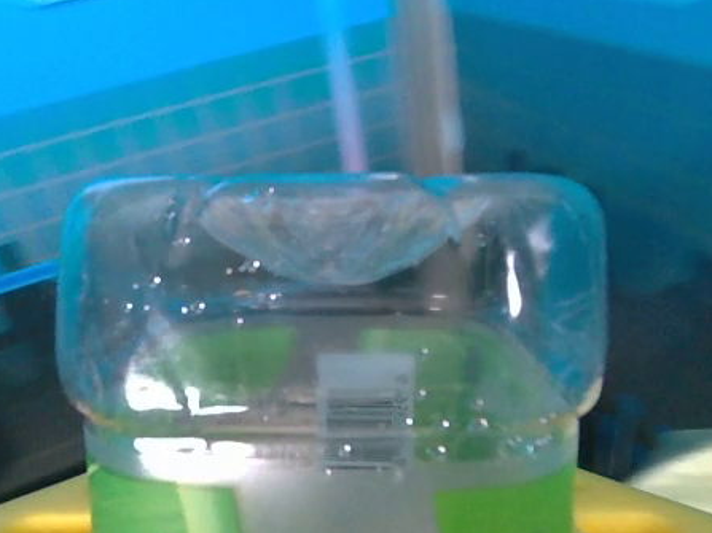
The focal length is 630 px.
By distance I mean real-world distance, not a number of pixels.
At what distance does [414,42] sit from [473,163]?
0.13m

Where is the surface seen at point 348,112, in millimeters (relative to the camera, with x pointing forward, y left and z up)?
(614, 8, 153)

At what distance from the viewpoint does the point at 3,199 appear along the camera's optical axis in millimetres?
532

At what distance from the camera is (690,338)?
41.4 cm

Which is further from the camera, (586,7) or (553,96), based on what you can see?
(553,96)

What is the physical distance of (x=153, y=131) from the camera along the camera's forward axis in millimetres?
554

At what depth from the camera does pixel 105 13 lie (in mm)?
498

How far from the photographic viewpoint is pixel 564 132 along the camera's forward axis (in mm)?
462

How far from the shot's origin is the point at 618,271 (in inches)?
18.05

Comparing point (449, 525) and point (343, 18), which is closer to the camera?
point (449, 525)

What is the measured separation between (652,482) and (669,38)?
238mm

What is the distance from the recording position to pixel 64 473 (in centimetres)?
68.1

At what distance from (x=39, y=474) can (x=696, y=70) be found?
709 millimetres

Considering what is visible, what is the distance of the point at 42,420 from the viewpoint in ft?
2.10

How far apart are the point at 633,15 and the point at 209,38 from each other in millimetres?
341

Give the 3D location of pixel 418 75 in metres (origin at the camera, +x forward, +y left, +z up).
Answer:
(0.594, -0.059, 0.183)

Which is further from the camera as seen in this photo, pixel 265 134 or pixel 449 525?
pixel 265 134
